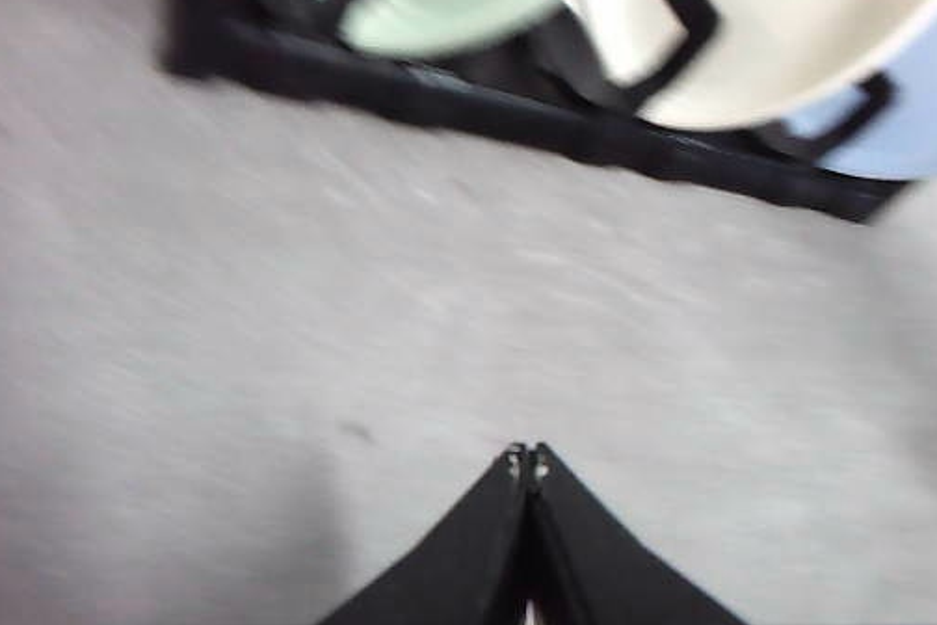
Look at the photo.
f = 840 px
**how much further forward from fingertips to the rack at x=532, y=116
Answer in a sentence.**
The gripper's remaining advance to be level with the rack at x=532, y=116 is 0.231 m.

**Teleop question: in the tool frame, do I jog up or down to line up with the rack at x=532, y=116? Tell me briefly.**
Go up.

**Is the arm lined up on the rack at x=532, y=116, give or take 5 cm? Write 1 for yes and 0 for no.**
1

